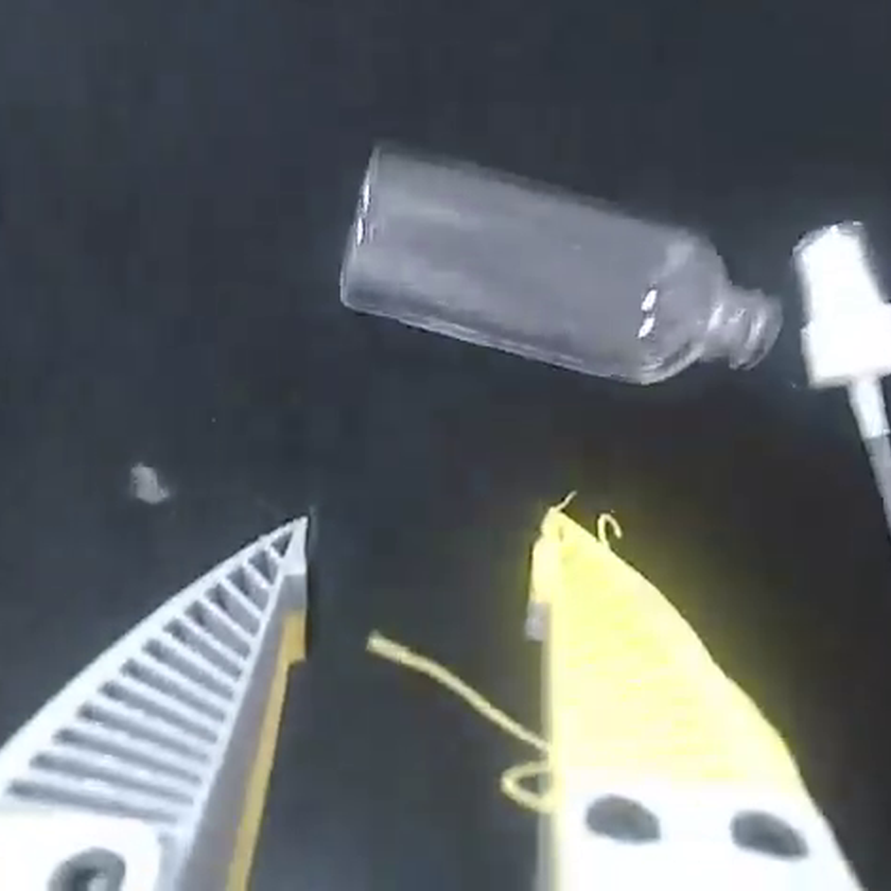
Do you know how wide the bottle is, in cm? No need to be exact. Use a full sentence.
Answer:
The span of the bottle from edge to edge is 4 cm.
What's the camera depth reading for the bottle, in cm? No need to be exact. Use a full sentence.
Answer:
Looking through the camera, the bottle is about 21 cm away.
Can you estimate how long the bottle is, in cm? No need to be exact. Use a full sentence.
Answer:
The overall length of the bottle works out to 11 cm.
